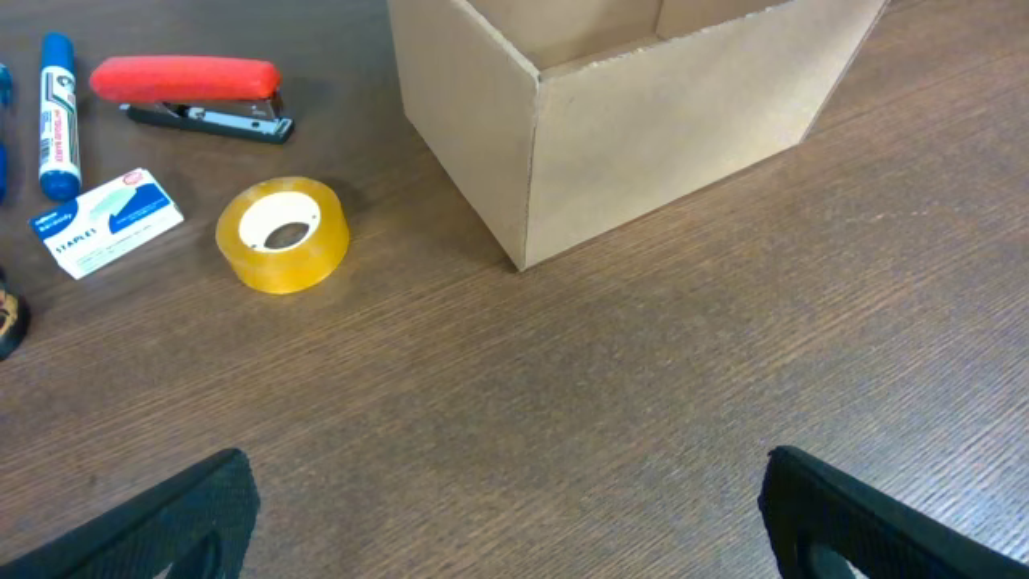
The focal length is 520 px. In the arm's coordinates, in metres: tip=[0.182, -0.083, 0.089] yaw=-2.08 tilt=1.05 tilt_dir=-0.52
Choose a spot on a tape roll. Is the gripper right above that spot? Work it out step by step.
Tape roll: pixel (269, 219)
Spot straight below the gripper: (501, 553)
Error right in the picture ≈ -0.114 m
Error up in the picture ≈ 0.139 m
Picture right, in the arm's axes = (cos(yaw), sin(yaw)) = (cos(-2.08), sin(-2.08)) = (-0.487, -0.873)
Picture up, in the arm's axes = (-sin(yaw), cos(yaw)) = (0.873, -0.487)
Move = error right · picture right + error up · picture up = -0.114 · (-0.487, -0.873) + 0.139 · (0.873, -0.487) = (0.177, 0.032) m
Goal = tip + move = (0.182, -0.083) + (0.177, 0.032) = (0.359, -0.051) m
Length of the move = √(0.177² + 0.032²) = 0.180 m
Lined up (within 0.02 m)? 0.180 ≥ 0.02, so no
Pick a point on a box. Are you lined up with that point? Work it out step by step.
Box: pixel (122, 214)
Spot straight below the gripper: (501, 553)
Error right in the picture ≈ -0.177 m
Error up in the picture ≈ 0.134 m
Picture right, in the arm's axes = (cos(yaw), sin(yaw)) = (cos(-2.08), sin(-2.08)) = (-0.487, -0.873)
Picture up, in the arm's axes = (-sin(yaw), cos(yaw)) = (0.873, -0.487)
Move = error right · picture right + error up · picture up = -0.177 · (-0.487, -0.873) + 0.134 · (0.873, -0.487) = (0.203, 0.089) m
Goal = tip + move = (0.182, -0.083) + (0.203, 0.089) = (0.385, 0.006) m
Length of the move = √(0.203² + 0.089²) = 0.222 m
Lined up (within 0.02 m)? 0.222 ≥ 0.02, so no
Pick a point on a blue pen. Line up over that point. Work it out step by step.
Blue pen: pixel (58, 118)
Spot straight below the gripper: (501, 553)
Error right in the picture ≈ -0.238 m
Error up in the picture ≈ 0.199 m
Picture right, in the arm's axes = (cos(yaw), sin(yaw)) = (cos(-2.08), sin(-2.08)) = (-0.487, -0.873)
Picture up, in the arm's axes = (-sin(yaw), cos(yaw)) = (0.873, -0.487)
Move = error right · picture right + error up · picture up = -0.238 · (-0.487, -0.873) + 0.199 · (0.873, -0.487) = (0.290, 0.111) m
Goal = tip + move = (0.182, -0.083) + (0.290, 0.111) = (0.472, 0.028) m
Length of the move = √(0.290² + 0.111²) = 0.311 m
Lined up already (within 0.02 m)? 0.311 ≥ 0.02, so no
